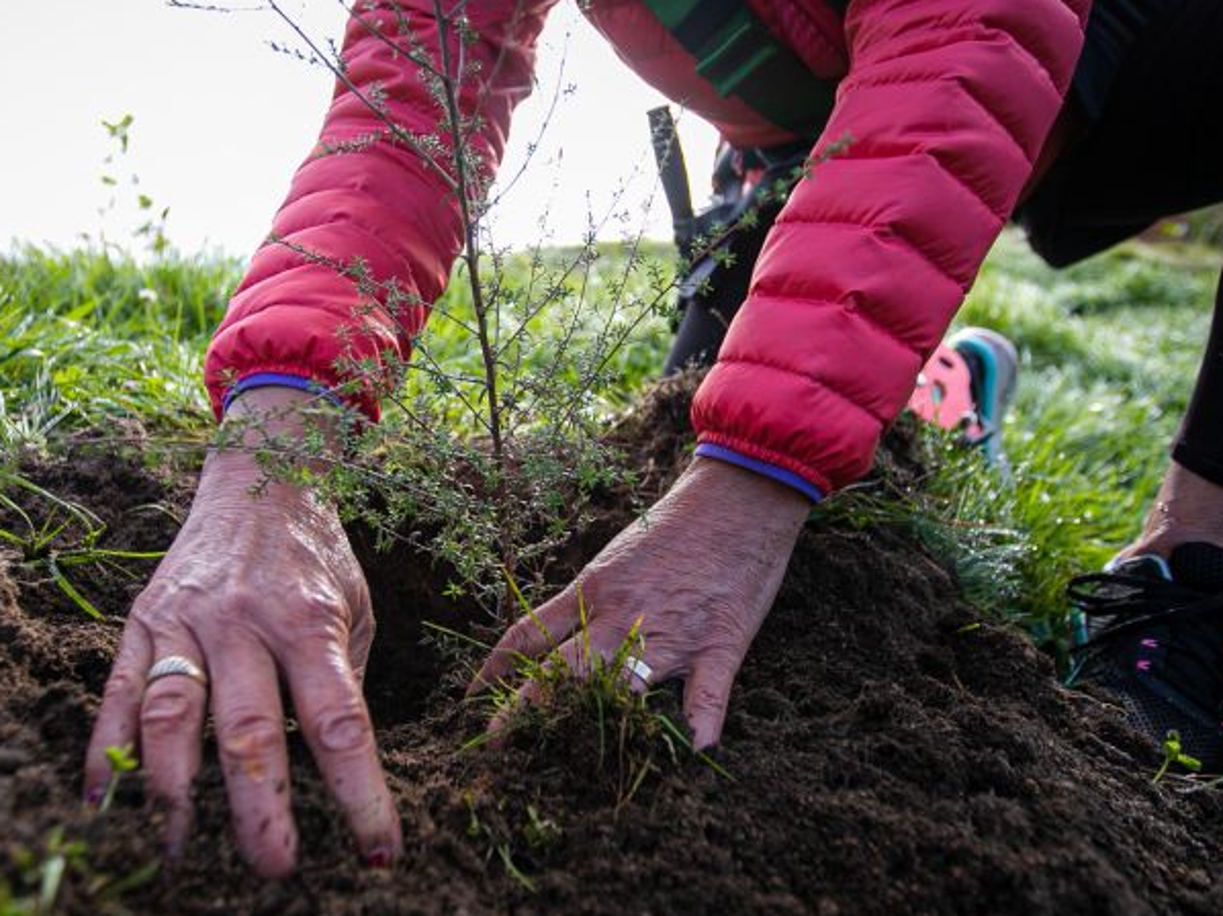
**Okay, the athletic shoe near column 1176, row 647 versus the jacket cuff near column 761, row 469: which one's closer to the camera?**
jacket cuff

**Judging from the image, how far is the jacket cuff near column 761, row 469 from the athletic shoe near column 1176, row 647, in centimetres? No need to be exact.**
30

